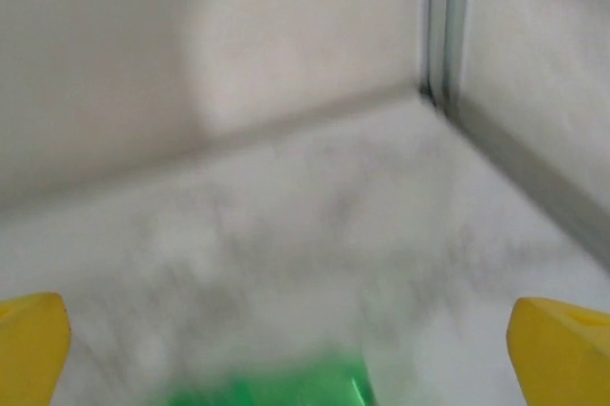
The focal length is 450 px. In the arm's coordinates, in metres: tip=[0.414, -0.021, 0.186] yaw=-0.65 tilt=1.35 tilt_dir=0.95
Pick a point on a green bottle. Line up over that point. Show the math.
Green bottle: at (275, 400)
Where the gripper would land: below the picture
Error right in the picture ≈ -0.034 m
Error up in the picture ≈ 0.066 m
Picture right, in the arm's axes = (cos(yaw), sin(yaw)) = (cos(-0.65), sin(-0.65)) = (0.796, -0.605)
Picture up, in the arm's axes = (-sin(yaw), cos(yaw)) = (0.605, 0.796)
Move = error right × picture right + error up × picture up = -0.034 × (0.796, -0.605) + 0.066 × (0.605, 0.796) = (0.013, 0.073) m
New position = tip + move = (0.414, -0.021) + (0.013, 0.073) = (0.427, 0.052) m
Length of the move = √(0.013² + 0.073²) = 0.074 m
Lined up already (within 0.02 m)? 0.074 ≥ 0.02, so no
